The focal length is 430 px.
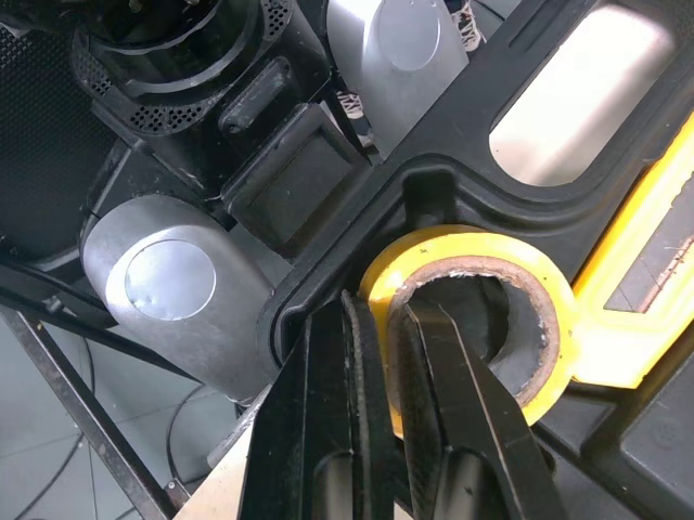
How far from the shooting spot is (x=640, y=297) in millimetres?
102

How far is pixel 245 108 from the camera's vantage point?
8.88 inches

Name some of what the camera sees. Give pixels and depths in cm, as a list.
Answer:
- yellow tape roll (466, 244): 8.7 cm

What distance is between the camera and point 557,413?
10.5 centimetres

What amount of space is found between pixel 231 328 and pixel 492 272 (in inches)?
8.89

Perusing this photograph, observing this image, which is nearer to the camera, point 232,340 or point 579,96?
point 579,96

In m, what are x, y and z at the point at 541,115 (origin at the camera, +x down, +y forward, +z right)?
(-0.047, 0.138, 0.064)

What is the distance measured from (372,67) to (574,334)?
9.58 inches

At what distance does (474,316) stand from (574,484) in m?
0.047

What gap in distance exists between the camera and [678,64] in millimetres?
110

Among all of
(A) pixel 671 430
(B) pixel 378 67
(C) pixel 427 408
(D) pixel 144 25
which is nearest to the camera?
(C) pixel 427 408

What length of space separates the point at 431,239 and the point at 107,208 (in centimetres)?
23.4

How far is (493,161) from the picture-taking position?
0.107 meters

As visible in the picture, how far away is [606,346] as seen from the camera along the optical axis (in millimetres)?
102

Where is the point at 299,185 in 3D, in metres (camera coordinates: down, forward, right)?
(-0.018, 0.103, -0.011)

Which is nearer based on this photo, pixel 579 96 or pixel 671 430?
pixel 671 430

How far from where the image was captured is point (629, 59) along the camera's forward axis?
0.445 feet

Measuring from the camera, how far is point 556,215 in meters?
0.105
